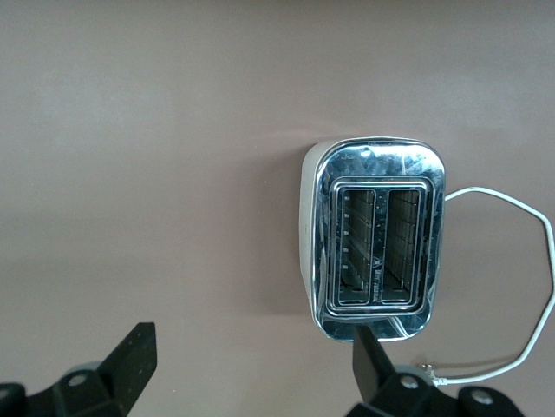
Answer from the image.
Operator: Checking: how far is the point at (100, 89) from my camera right now? No need to be exact.
Robot: 51 cm.
Operator: Find the distance between the point at (141, 47) and the camera. No need to be exact.
Robot: 50 cm.
Operator: Can you tell how far the point at (260, 115) is from the camera? No need to be exact.
Robot: 53 cm.
Operator: Estimate, in the real 3D scene, the distance from the point at (100, 89) to the point at (88, 123). No need to be exact.
Robot: 6 cm.
Operator: Check: the point at (123, 195) nearer than 27 cm to camera?
Robot: No.
Operator: Give me the range from the camera to the point at (88, 123). No need to be exact.
Robot: 52 cm.
Operator: The point at (263, 175) — depth? No need to be exact.
Robot: 55 cm.
Operator: what is distance of the point at (466, 196) to the camera
No need to be exact.
Robot: 57 cm.
